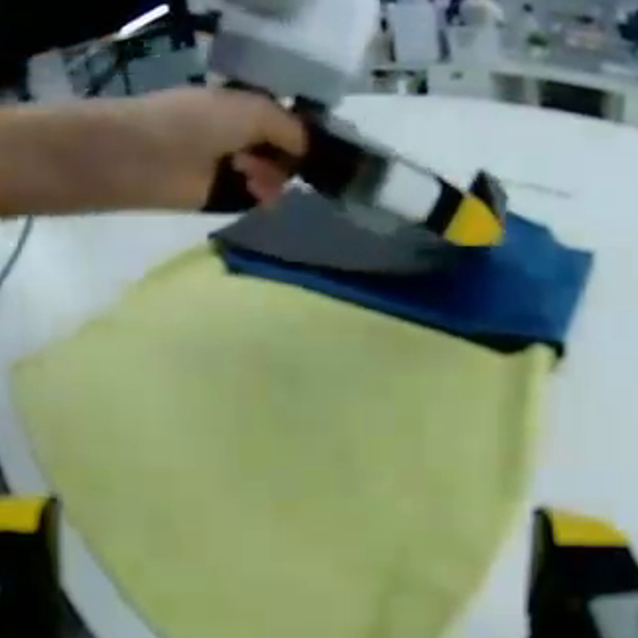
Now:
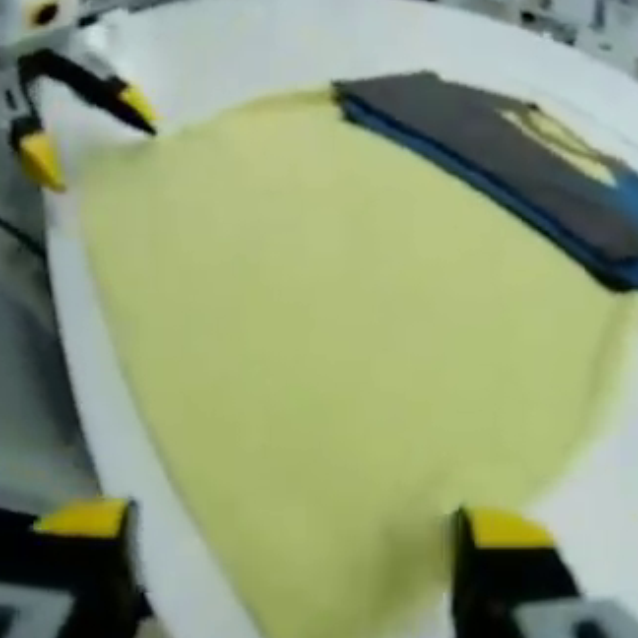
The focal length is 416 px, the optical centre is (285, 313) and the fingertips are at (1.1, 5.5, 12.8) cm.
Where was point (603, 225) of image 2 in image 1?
[486, 292]
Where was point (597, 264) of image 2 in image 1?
[488, 333]
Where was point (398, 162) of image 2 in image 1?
[286, 299]
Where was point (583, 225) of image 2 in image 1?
[467, 304]
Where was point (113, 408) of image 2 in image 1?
[97, 594]
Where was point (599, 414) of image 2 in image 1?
[523, 474]
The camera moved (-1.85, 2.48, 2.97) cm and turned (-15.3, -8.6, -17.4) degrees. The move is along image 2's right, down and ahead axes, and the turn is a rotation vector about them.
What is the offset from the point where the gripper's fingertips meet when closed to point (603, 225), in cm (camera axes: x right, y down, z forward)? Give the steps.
Match in image 1: (486, 292)
Lens distortion: too large to triangulate
Estimated depth: about 21.4 cm
Right of the camera: about 21.3 cm
Down from the camera: about -5.9 cm
Offset = (right, down, depth) - fingertips = (21.3, -5.9, 21.4) - (1.1, 5.5, 12.8) = (20.2, -11.4, 8.6) cm
If I closed now, would that point be between the fingertips? no
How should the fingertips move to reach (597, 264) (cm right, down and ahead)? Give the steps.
Match in image 1: (488, 333)
Lens distortion: too large to triangulate
Estimated depth: about 19.3 cm
Right of the camera: about 18.4 cm
Down from the camera: about -2.9 cm
Offset = (right, down, depth) - fingertips = (18.4, -2.9, 19.3) - (1.1, 5.5, 12.8) = (17.3, -8.4, 6.5) cm
If I closed now, would that point be between the fingertips? no
